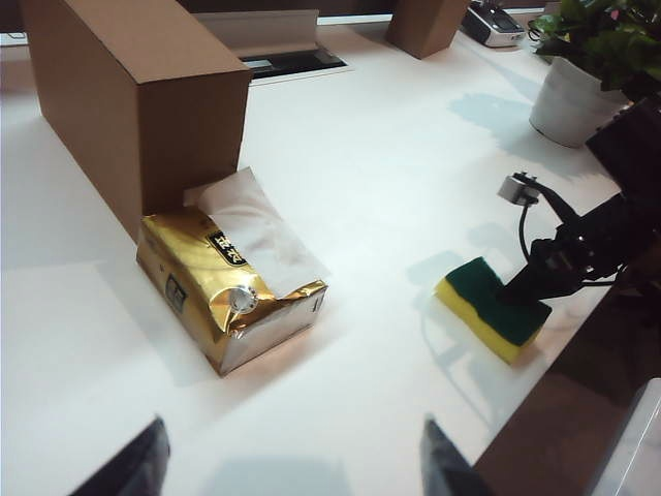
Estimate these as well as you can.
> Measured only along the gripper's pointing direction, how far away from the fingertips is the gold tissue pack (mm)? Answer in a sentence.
Only counting the approach direction, the gold tissue pack is forward of the fingertip plane by 224 mm.
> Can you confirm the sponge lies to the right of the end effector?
yes
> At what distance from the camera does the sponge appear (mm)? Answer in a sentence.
The depth of the sponge is 482 mm.
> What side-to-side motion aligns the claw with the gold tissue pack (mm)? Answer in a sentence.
The TCP must translate sideways to align with the gold tissue pack, by 74 mm to the left.
